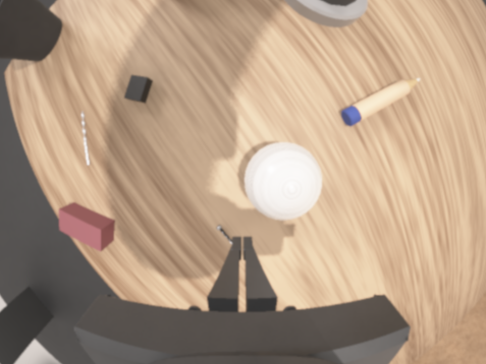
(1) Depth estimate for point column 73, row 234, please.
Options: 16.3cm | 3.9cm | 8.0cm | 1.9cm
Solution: 16.3cm
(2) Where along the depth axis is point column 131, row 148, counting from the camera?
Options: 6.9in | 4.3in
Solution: 6.9in
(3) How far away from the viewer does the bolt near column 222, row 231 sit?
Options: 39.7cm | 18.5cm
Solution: 18.5cm
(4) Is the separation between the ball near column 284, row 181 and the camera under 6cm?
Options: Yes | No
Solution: No
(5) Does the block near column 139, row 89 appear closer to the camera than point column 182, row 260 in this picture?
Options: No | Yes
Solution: Yes
